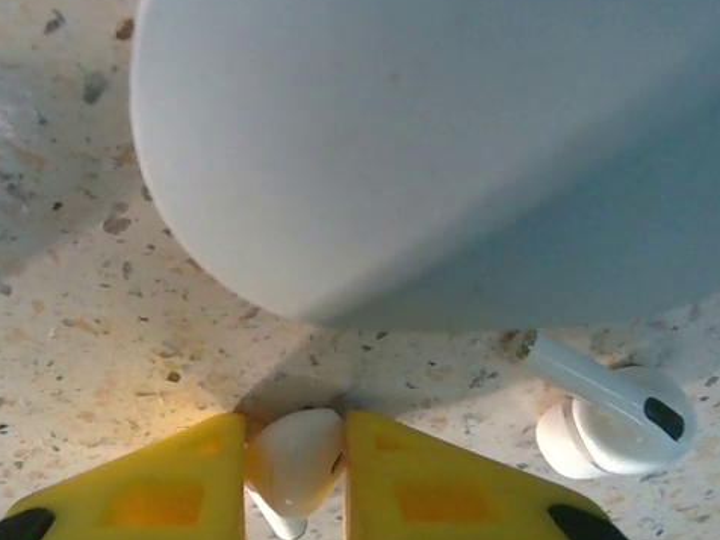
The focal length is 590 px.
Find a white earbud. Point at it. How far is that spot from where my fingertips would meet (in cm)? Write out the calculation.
Where the fingertips would meet: at (296, 445), depth: about 9.3 cm
White earbud: at (294, 457), depth: about 8.6 cm
Forward = object depth - fingertip depth = 8.6 - 9.3 = -0.7 cm
Right of the fingertips: about 0.0 cm
Down from the fingertips: about -0.1 cm
Straight-line distance = sqrt(forward^2 + right^2 + down^2) = sqrt((-0.7)^2 + 0.0^2 + (-0.1)^2) = 0.7 cm
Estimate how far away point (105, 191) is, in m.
0.067
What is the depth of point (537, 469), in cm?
11.0
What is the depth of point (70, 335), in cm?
7.9
